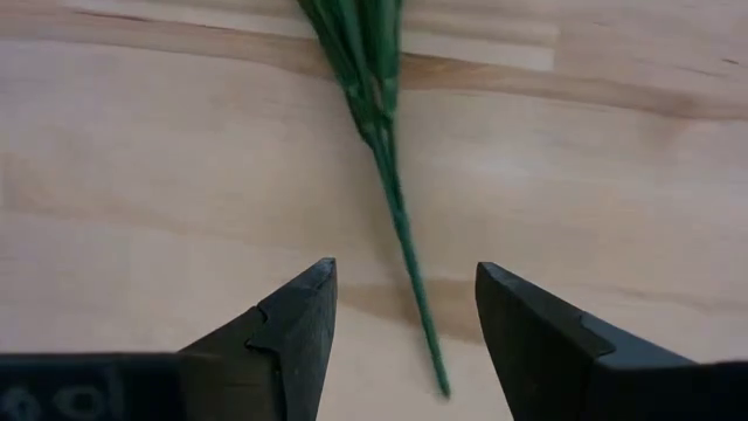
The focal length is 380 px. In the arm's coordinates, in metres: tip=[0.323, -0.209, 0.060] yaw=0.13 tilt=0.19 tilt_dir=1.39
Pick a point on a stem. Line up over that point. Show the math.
Stem: at (403, 241)
Spot straight below the gripper: (392, 235)
Gap right in the image ≈ 0.005 m
Gap up in the image ≈ -0.002 m
Image right, in the arm's axes = (cos(yaw), sin(yaw)) = (cos(0.13), sin(0.13)) = (0.992, 0.130)
Image up, in the arm's axes = (-sin(yaw), cos(yaw)) = (-0.130, 0.992)
Move = gap right * image right + gap up * image up = 0.005 * (0.992, 0.130) + (-0.002) * (-0.130, 0.992) = (0.005, -0.001) m
Goal = tip + move = (0.323, -0.209) + (0.005, -0.001) = (0.328, -0.210) m
Length of the move = sqrt(0.005^2 + (-0.001)^2) = 0.005 m
Lined up before the move (within 0.02 m)? 0.005 < 0.02, so yes
